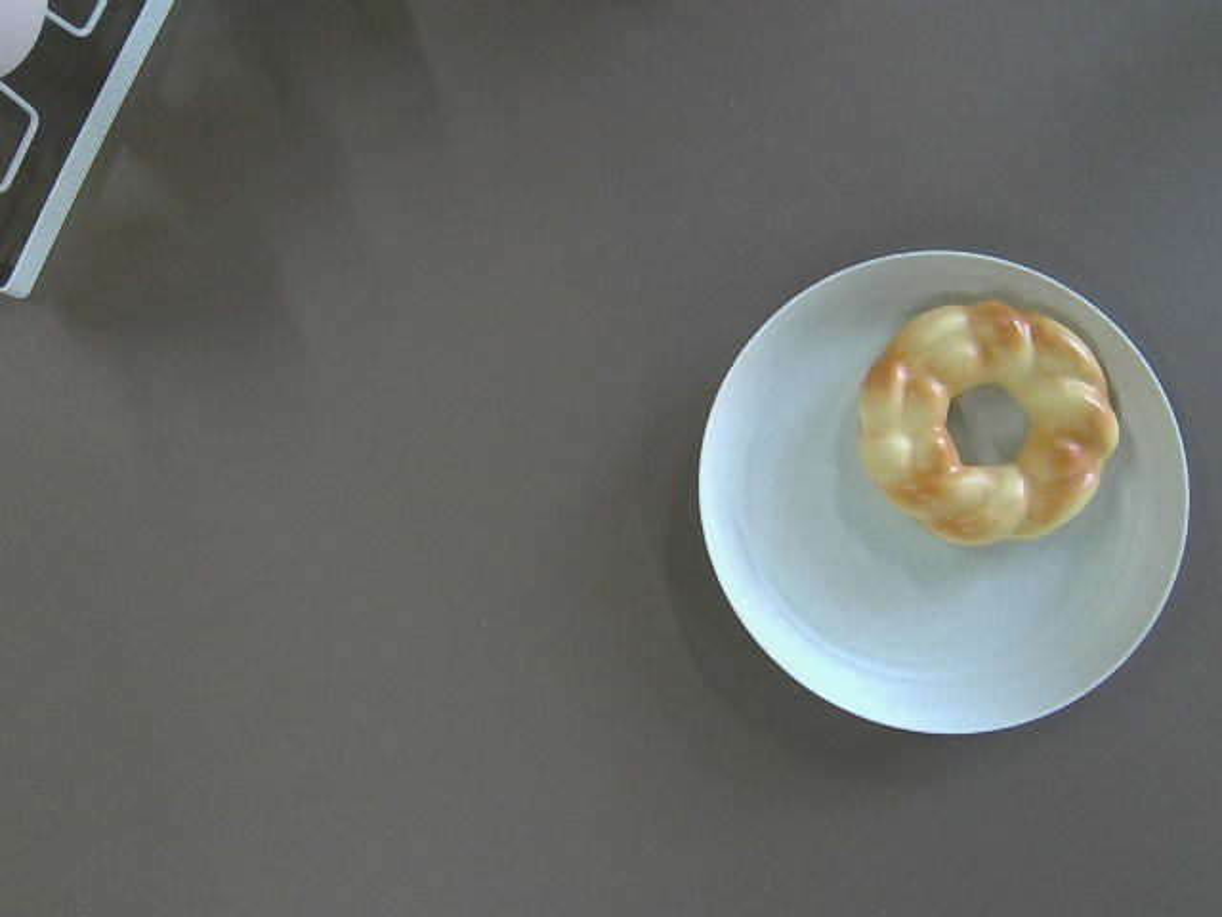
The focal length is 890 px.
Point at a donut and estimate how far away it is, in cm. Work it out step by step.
Pixel: (957, 348)
Edges: (886, 350), (1092, 495)
Size in pixels = √((1092 - 886)² + (495 - 350)²) = 252 px
True size ≈ 10.1 cm
Depth = focal length × true size / size in pixels = 890 × 10.1 / 252 = 35.7 cm
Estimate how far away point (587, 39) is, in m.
0.421
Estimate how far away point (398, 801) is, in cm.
39.2
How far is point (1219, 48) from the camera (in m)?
0.401
